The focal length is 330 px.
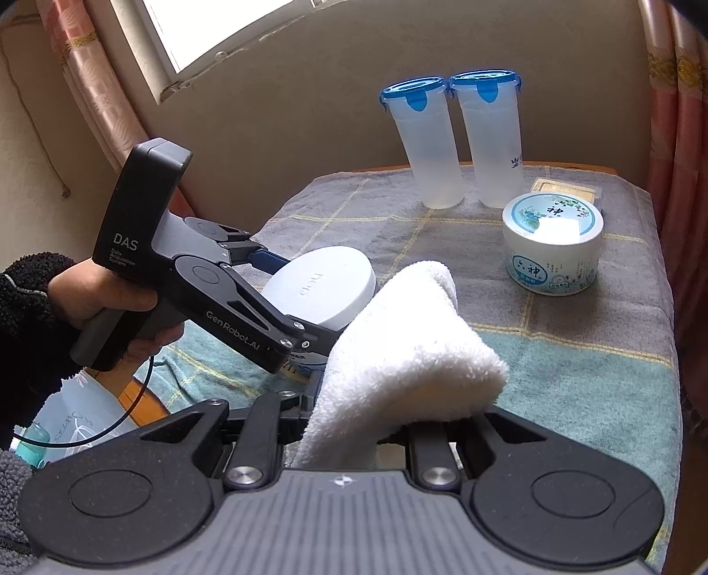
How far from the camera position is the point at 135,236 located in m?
0.153

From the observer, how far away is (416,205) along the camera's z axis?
1.425 feet

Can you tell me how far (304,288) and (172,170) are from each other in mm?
141

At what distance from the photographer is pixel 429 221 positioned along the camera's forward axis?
1.304ft

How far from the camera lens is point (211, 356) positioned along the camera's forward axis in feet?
1.177

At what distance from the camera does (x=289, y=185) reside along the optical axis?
1.001 metres

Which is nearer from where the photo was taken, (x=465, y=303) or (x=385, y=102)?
(x=465, y=303)

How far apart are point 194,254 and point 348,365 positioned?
152 mm

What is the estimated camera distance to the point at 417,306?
0.092 metres

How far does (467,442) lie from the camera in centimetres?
7.5

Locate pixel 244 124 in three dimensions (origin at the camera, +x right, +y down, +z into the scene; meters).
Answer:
(-0.304, -0.562, 0.888)

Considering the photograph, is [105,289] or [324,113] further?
[324,113]

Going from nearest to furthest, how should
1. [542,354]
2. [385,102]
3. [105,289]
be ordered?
[105,289], [542,354], [385,102]

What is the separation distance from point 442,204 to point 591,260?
22.5 centimetres

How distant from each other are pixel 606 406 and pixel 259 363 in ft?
0.753

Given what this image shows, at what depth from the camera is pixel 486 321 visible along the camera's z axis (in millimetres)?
260

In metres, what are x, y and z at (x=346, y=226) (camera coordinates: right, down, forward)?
(0.006, -0.111, 0.462)

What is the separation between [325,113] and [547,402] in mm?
824

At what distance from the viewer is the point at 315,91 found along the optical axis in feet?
2.352

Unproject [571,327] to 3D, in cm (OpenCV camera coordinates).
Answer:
(18.5, 1.9, 22.0)

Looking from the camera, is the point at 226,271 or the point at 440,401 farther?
the point at 226,271

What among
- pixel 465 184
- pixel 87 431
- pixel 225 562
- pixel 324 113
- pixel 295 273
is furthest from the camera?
pixel 324 113

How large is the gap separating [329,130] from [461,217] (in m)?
0.571
